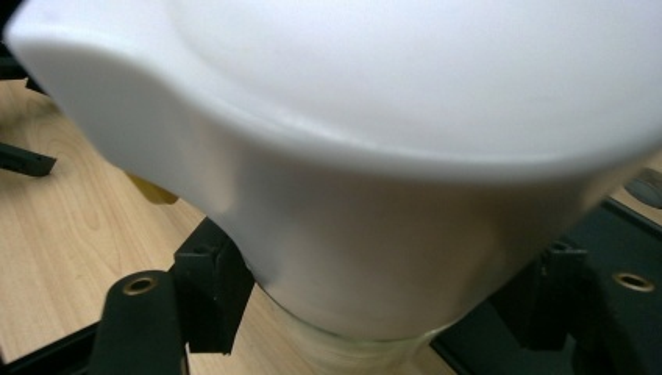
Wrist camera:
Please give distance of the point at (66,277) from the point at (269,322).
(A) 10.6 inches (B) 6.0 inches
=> B
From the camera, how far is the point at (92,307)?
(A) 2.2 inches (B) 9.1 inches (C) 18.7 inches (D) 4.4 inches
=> B
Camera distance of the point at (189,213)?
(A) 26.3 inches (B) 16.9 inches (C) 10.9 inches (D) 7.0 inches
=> C
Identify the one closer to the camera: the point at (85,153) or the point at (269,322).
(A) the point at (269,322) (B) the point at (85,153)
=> A
